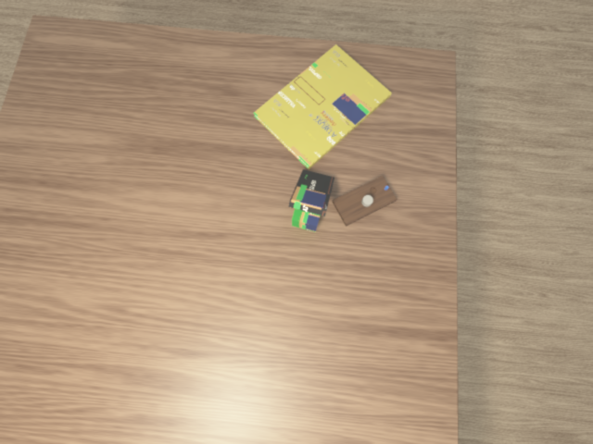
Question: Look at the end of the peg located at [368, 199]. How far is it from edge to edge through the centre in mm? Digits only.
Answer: 17

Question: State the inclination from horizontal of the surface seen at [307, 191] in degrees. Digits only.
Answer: 42

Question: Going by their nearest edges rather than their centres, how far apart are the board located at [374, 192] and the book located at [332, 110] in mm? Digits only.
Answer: 72

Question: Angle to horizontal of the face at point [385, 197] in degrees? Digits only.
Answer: 1

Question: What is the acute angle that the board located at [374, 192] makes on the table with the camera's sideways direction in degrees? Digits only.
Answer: 27

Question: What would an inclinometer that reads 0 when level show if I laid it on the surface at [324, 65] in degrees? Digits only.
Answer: 0

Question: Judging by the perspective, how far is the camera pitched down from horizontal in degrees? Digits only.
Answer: 76

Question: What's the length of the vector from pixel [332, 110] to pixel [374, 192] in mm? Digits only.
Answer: 172

